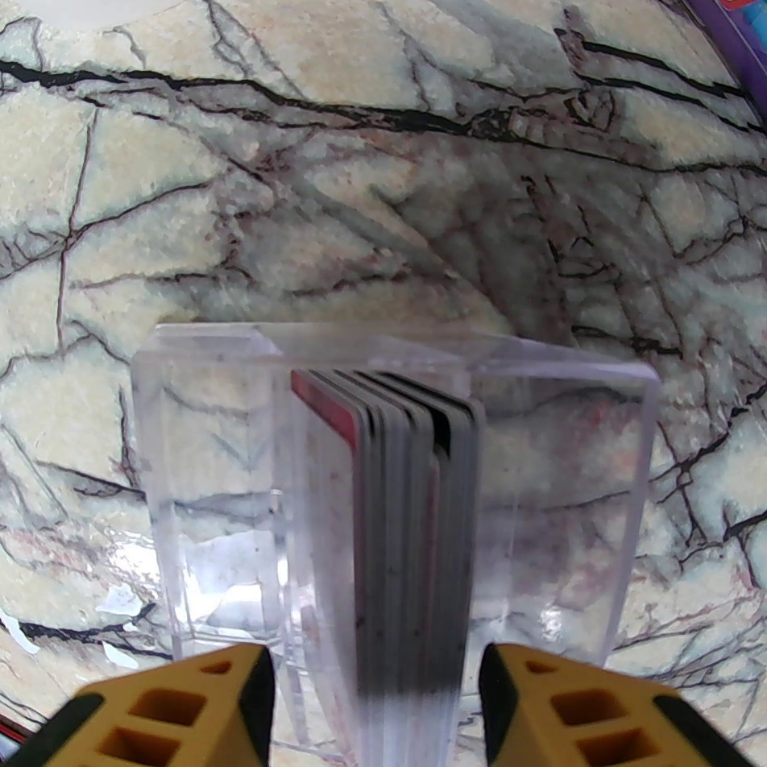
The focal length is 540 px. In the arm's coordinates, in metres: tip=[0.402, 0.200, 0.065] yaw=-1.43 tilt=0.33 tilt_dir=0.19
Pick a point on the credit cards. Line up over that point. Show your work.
Credit cards: pixel (400, 506)
Spot straight below the gripper: (394, 627)
Gap right in the image ≈ 0.001 m
Gap up in the image ≈ 0.028 m
Image right, in the arm's axes = (cos(yaw), sin(yaw)) = (cos(-1.43), sin(-1.43)) = (0.140, -0.990)
Image up, in the arm's axes = (-sin(yaw), cos(yaw)) = (0.990, 0.140)
Move = gap right * image right + gap up * image up = 0.001 * (0.140, -0.990) + 0.028 * (0.990, 0.140) = (0.028, 0.003) m
Target = tip + move = (0.402, 0.200) + (0.028, 0.003) = (0.430, 0.203) m
Distance to move = sqrt(0.028^2 + 0.003^2) = 0.028 m
Lined up before moving (within 0.02 m)? 0.028 >= 0.02, so no
